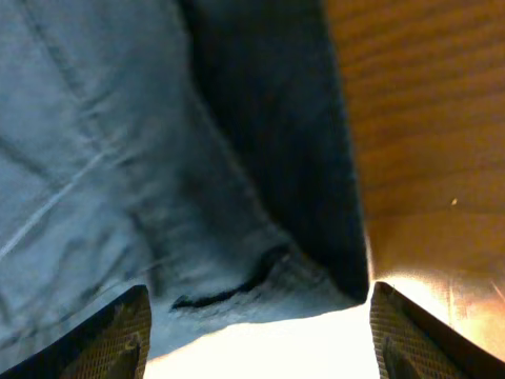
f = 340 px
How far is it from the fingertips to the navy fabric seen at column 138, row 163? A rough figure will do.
56 mm.
